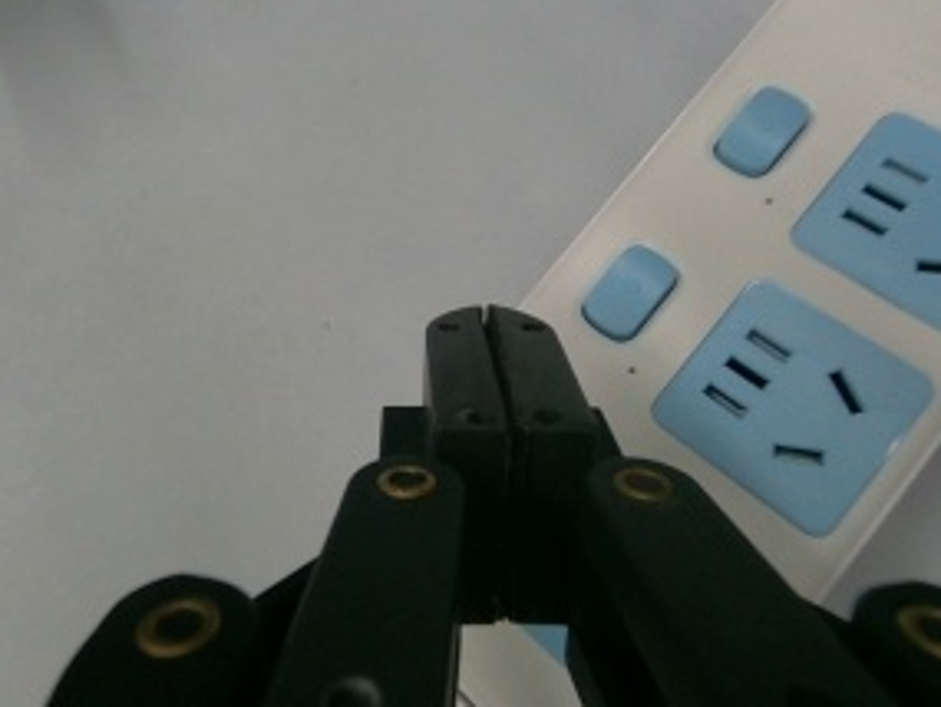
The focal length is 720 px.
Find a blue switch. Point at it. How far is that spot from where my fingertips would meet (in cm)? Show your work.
Where the fingertips would meet: at (465, 352), depth ≈ 11.2 cm
Blue switch: at (632, 292), depth ≈ 13.5 cm
Ahead = object depth − fingertip depth = 13.5 − 11.2 = 2.3 cm
Right of the fingertips ≈ 3.3 cm
Down from the fingertips ≈ -1.0 cm
Distance = √(ahead² + right² + down²) = √(2.3² + 3.3² + (-1.0)²) = 4.1 cm
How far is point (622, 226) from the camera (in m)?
0.141
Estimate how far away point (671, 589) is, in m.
0.055
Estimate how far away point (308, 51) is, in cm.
21.5
